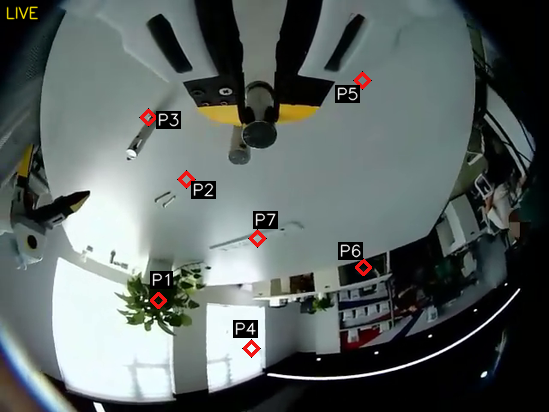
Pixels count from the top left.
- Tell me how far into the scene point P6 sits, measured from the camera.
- I'd say 132.3 inches.
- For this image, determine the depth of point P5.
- Its depth is about 5.5 inches.
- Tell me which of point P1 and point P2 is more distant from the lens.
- The more distant is point P1.
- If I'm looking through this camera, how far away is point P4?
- Point P4 sits about 120.2 inches away.
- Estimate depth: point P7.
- Looks like 18.6 inches.
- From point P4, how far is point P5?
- 174.7 inches
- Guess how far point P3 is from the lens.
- Its depth is about 6.8 inches.
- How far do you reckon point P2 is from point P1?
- ~25.9 inches
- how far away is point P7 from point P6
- Straight line: 152.5 inches.
